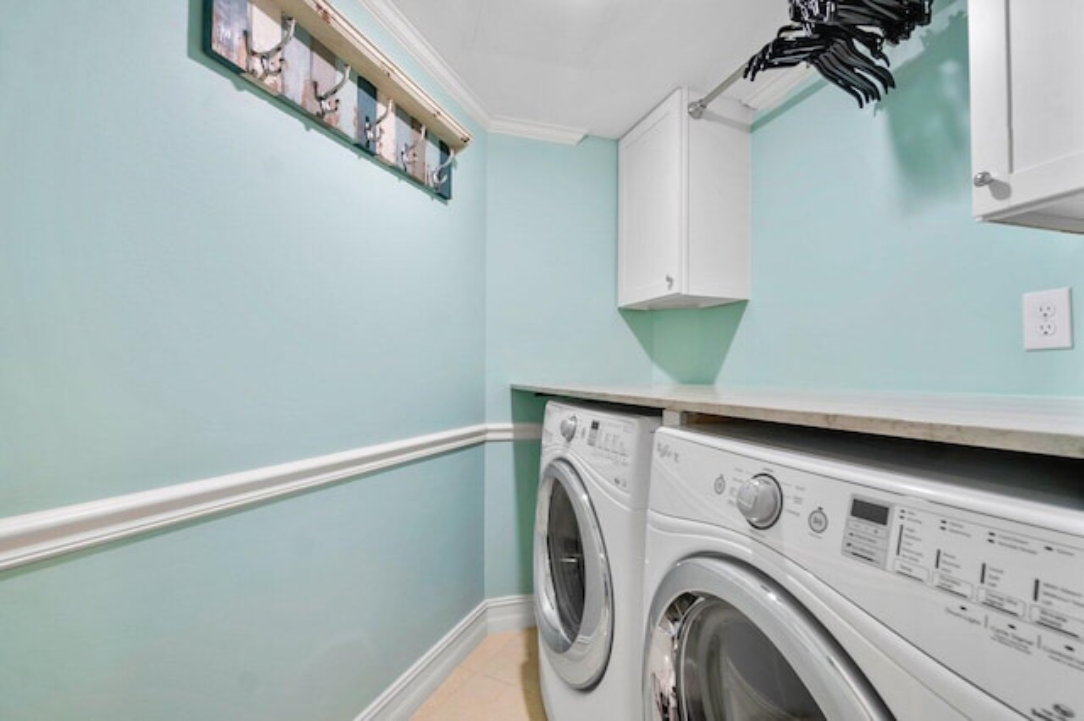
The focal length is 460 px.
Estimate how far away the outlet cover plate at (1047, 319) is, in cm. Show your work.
Edges: (1048, 289), (1048, 350)
Physical size ≈ 13.3 cm
Apparent size = 350 - 289 = 61 px
Depth = focal length * physical size / apparent size = 460 * 13.3 / 61 = 100.3 cm
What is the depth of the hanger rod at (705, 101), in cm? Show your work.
Edges: (690, 116), (744, 64)
Physical size ≈ 27.8 cm
Apparent size = sqrt((744 - 690)^2 + (116 - 64)^2) = 75 px
Depth = focal length * physical size / apparent size = 460 * 27.8 / 75 = 170.5 cm
